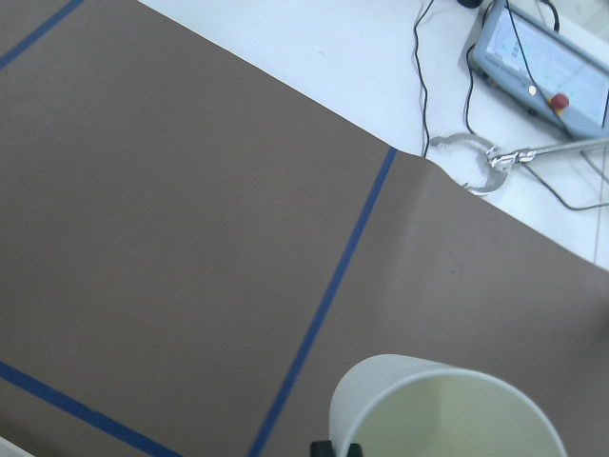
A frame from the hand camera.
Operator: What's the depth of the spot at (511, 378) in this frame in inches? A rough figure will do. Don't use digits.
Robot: eighteen inches
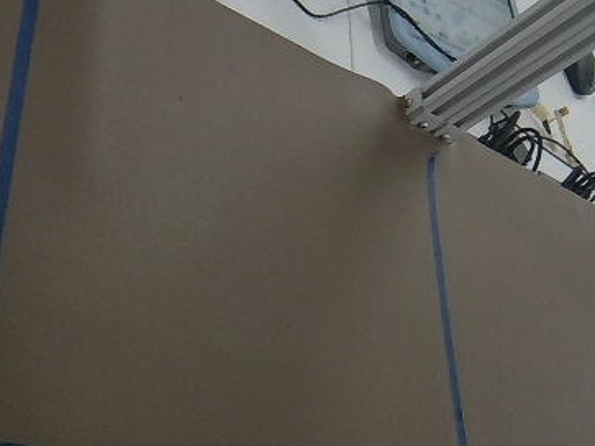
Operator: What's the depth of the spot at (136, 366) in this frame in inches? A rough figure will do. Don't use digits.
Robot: eighteen inches
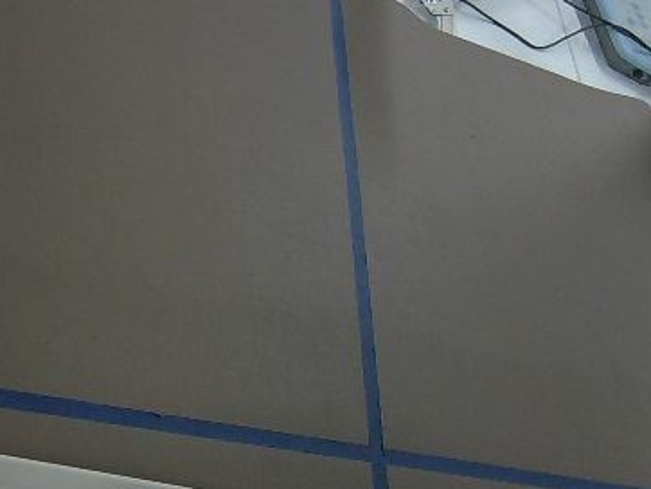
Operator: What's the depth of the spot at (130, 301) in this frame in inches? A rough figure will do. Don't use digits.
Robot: eighteen inches
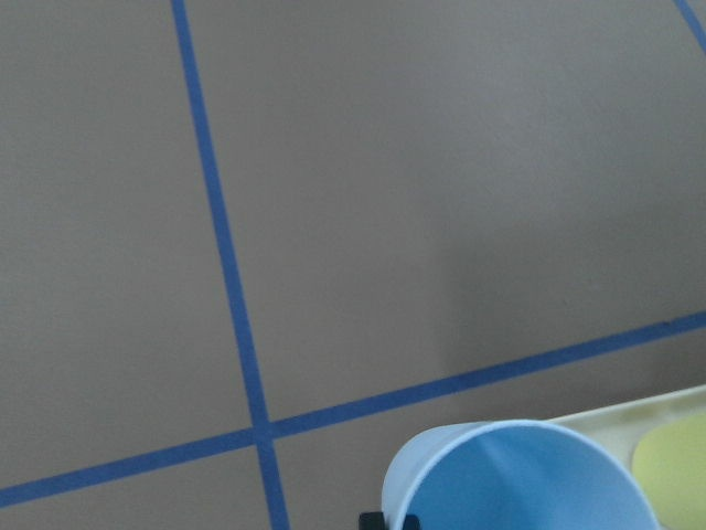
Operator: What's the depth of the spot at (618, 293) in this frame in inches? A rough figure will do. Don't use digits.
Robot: thirteen inches
